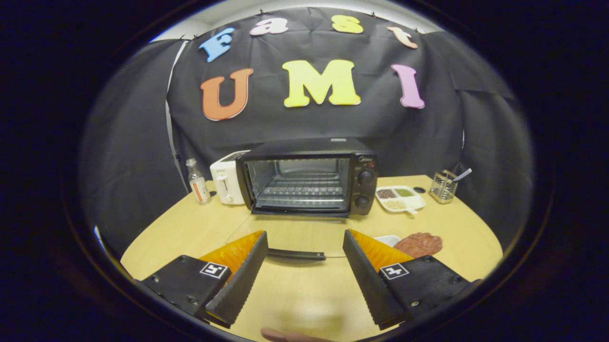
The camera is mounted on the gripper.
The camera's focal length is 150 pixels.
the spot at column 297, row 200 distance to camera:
17.2 inches
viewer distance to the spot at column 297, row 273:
9.3 inches
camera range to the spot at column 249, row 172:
15.2 inches
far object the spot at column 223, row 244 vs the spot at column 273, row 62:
The spot at column 273, row 62
